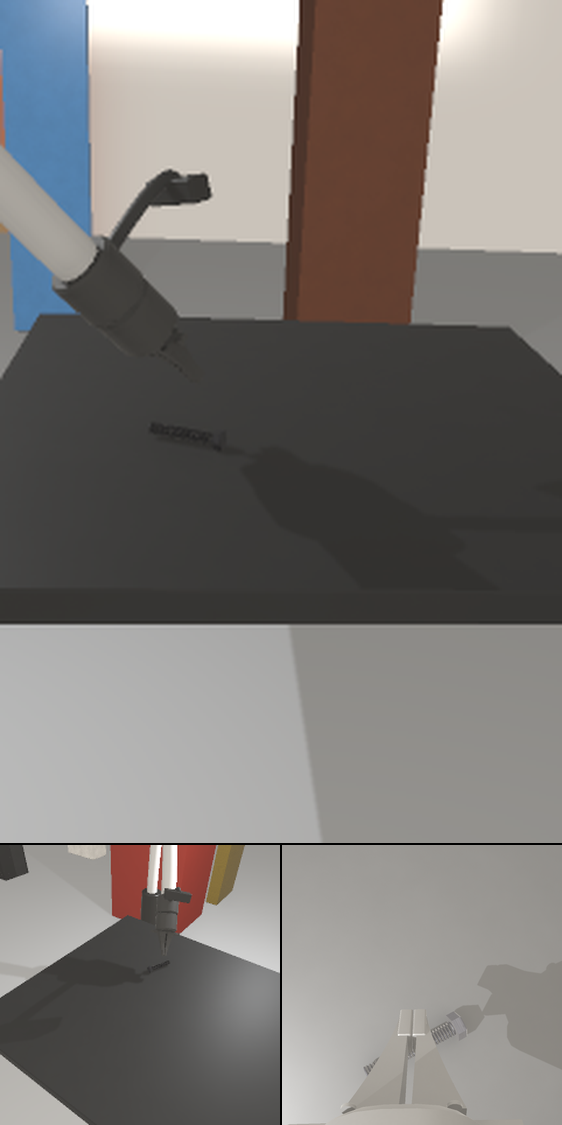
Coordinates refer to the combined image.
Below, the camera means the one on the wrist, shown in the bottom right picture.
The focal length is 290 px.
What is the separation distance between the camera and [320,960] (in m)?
0.23

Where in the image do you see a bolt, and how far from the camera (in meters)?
(440,1034), 0.214 meters

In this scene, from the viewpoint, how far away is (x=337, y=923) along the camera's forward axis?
0.768 ft

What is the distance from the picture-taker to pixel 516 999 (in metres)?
0.24

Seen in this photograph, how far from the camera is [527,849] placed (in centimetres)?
26.9

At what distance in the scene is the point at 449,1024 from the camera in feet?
0.71

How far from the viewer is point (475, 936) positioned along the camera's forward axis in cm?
24.7

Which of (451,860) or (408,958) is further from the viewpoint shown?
(451,860)

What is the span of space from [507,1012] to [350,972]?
5.11 inches

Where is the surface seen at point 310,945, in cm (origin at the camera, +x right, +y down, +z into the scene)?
(-8.5, -3.0, 22.8)

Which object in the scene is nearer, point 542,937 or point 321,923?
point 321,923

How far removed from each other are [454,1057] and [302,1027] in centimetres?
11.5

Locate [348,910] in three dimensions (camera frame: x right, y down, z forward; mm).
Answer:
(-59, -60, 237)

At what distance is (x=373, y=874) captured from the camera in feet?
0.80

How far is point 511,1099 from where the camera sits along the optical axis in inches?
8.92

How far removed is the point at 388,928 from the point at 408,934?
0.053 ft

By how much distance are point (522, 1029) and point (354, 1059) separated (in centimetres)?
13.5
